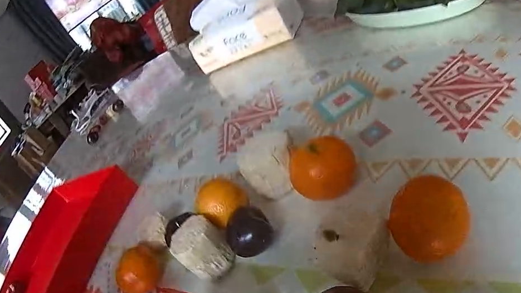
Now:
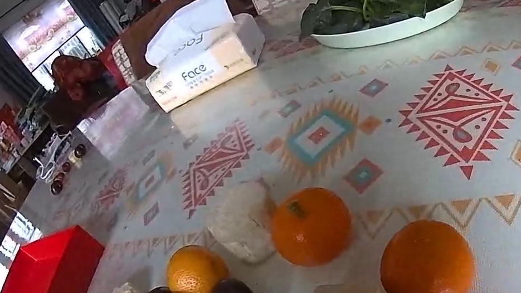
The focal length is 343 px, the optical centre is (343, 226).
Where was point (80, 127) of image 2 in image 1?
[116, 87]
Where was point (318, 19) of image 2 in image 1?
[352, 0]
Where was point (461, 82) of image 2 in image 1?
[471, 64]
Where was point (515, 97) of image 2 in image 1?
[516, 80]
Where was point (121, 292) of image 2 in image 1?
[152, 219]
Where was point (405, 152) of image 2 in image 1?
[412, 118]
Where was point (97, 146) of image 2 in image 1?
[136, 102]
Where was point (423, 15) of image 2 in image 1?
[445, 4]
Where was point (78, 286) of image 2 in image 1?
[110, 218]
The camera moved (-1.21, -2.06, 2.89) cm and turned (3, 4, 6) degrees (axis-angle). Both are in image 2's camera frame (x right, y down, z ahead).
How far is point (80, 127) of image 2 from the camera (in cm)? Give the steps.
In image 1: (116, 87)
Lens distortion: too large to triangulate
Depth by eye ≈ 75.2 cm
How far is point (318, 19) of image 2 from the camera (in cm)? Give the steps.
In image 1: (352, 0)
Lens distortion: too large to triangulate
Depth by eye ≈ 28.9 cm
